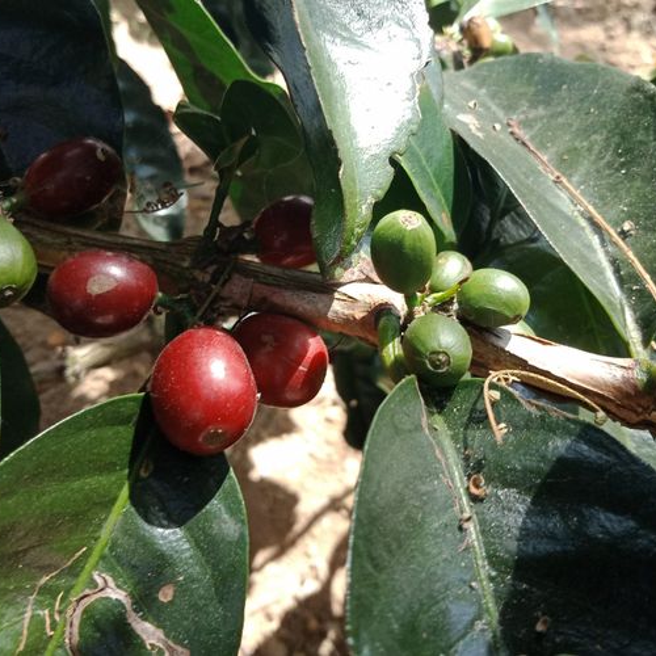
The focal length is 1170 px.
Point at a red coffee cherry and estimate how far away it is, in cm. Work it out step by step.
Location: (202, 391)
Endpoints: (200, 328), (205, 454)
Size in pixels = √((205 − 200)² + (454 − 328)²) = 126 px
Physical size ≈ 1.6 cm
Distance = focal length × physical size ÷ size in pixels = 1170 × 1.6 ÷ 126 = 14.9 cm
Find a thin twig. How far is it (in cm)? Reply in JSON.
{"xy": [612, 236], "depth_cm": 16.9}
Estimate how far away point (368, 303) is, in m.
0.160
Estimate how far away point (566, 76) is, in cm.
18.4
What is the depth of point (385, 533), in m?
0.138
